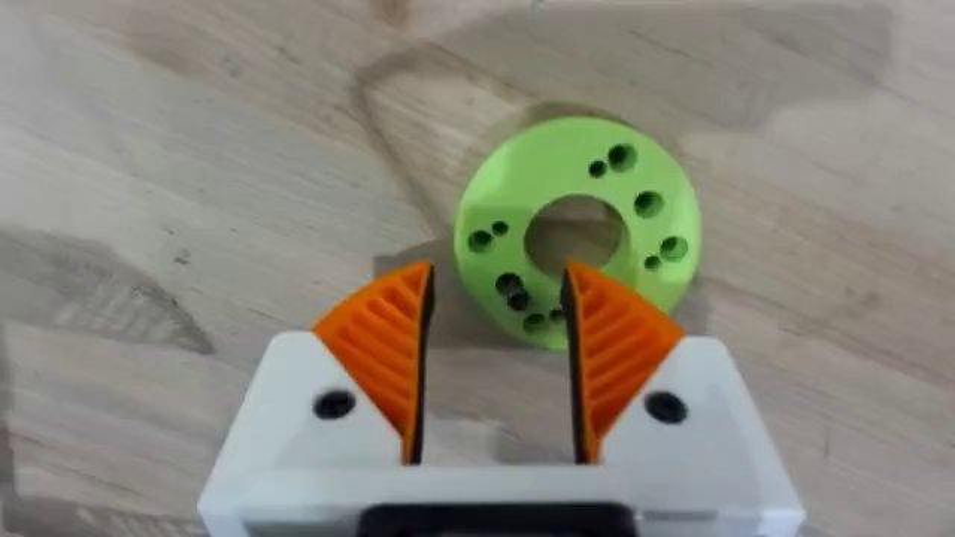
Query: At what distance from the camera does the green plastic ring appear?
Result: About 7.6 inches
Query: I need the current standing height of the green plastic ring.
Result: About 0.8 inches
